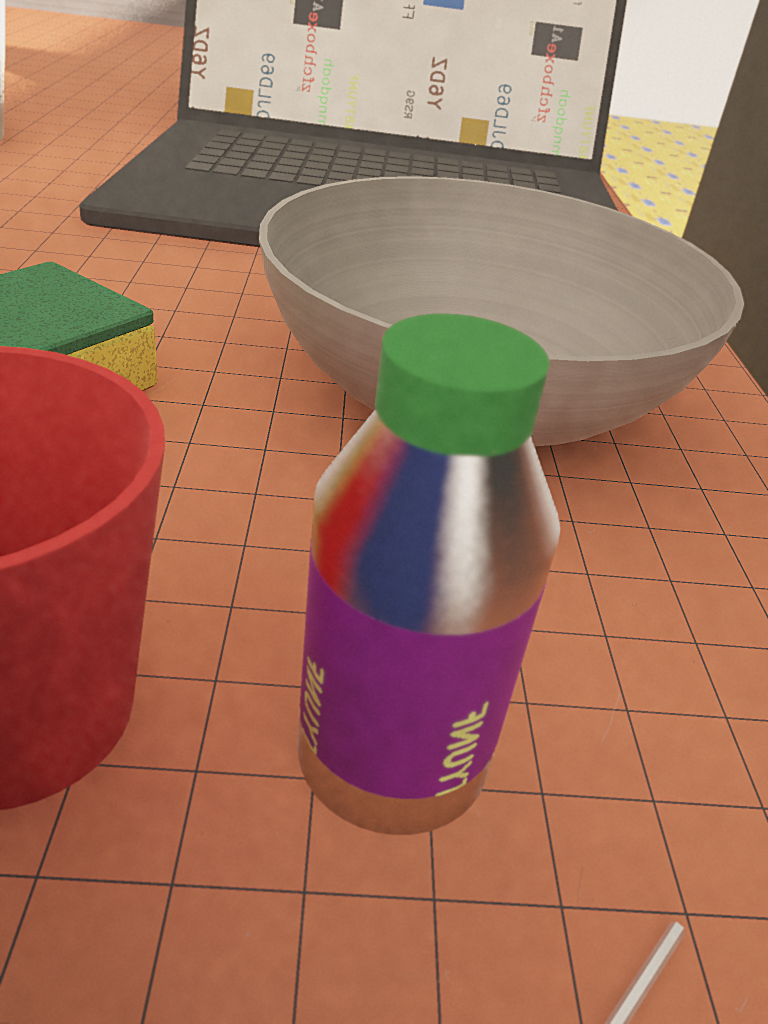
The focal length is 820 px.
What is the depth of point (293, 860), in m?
0.188
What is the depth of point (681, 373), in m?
0.285
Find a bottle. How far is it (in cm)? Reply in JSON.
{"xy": [425, 576], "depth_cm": 14.8}
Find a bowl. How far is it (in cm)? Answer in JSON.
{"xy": [504, 276], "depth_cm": 41.9}
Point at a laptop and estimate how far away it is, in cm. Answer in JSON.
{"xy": [369, 106], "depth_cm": 65.7}
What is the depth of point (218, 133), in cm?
63.3
